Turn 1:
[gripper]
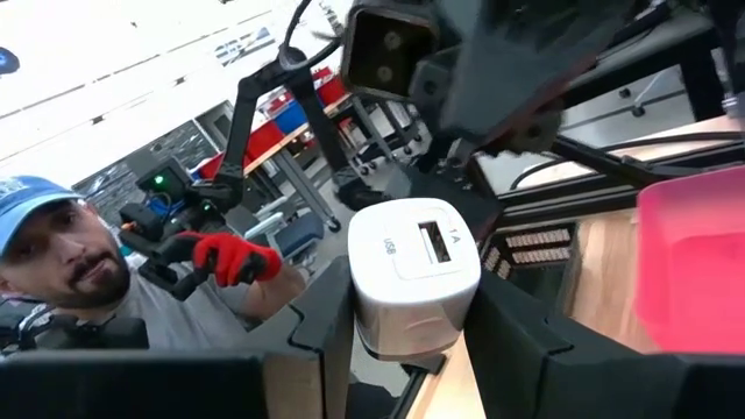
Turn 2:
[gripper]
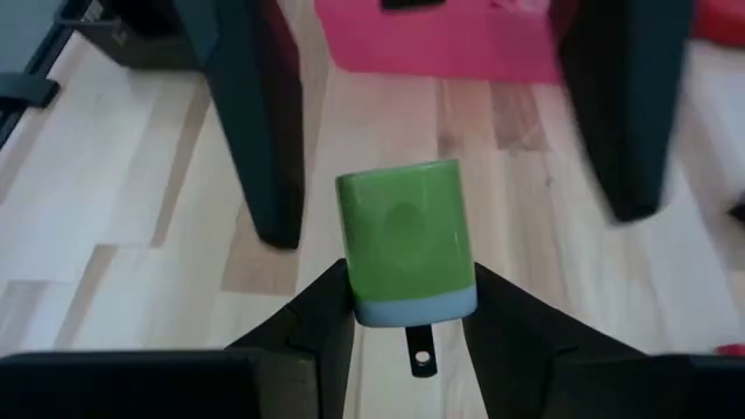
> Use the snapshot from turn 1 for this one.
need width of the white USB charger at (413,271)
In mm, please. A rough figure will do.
28 mm.
